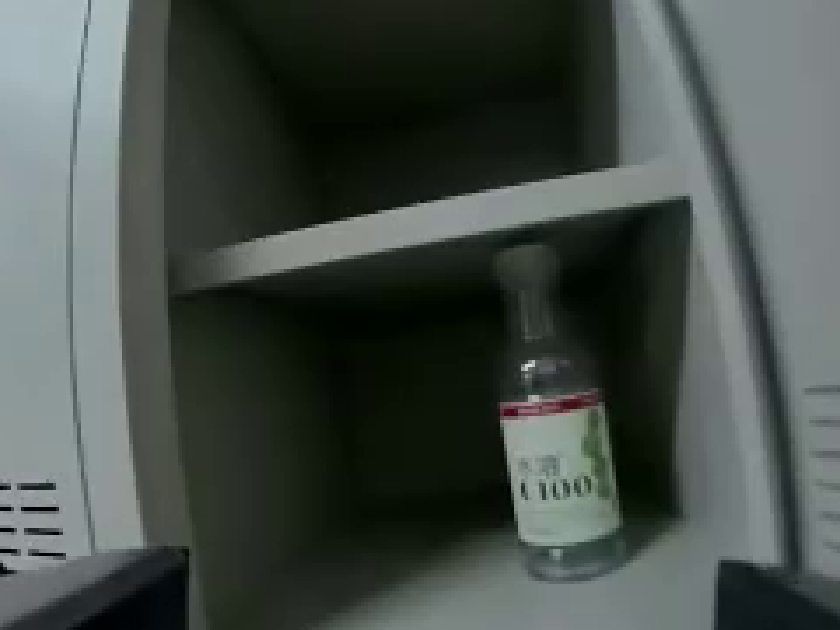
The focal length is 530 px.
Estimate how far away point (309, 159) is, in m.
0.56
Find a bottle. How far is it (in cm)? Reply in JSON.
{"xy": [551, 390], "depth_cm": 30.3}
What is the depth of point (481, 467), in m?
0.57
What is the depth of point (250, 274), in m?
0.26
